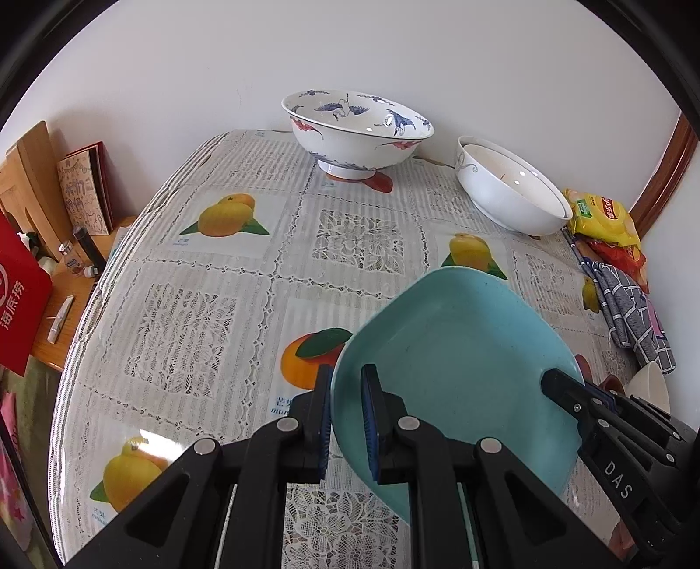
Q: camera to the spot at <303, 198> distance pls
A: The depth is 26.3 centimetres.
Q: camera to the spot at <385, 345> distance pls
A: The depth is 13.8 centimetres.
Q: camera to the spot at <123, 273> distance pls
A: The depth is 18.1 centimetres.
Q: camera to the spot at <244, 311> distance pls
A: The depth is 18.5 centimetres.
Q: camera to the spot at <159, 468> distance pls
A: The depth is 11.4 centimetres.
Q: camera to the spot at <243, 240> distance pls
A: The depth is 22.0 centimetres.
